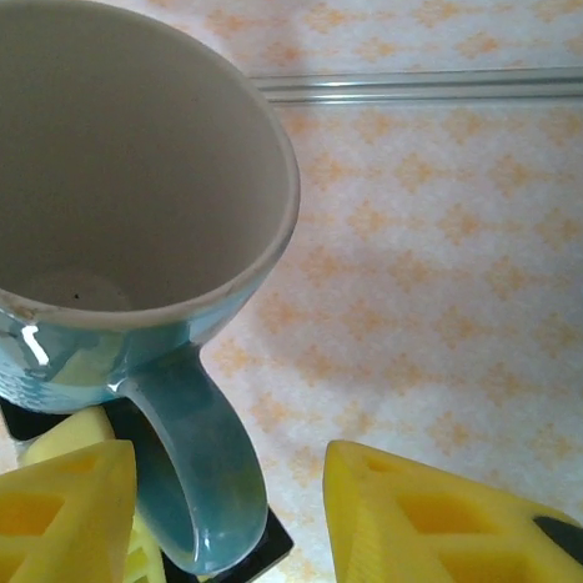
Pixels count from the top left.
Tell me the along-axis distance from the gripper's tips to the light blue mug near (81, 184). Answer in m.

0.074 m.

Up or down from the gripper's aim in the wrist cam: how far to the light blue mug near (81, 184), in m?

0.035 m up.

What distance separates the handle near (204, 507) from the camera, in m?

0.089 m.

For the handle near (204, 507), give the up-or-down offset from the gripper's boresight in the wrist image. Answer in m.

0.004 m down.

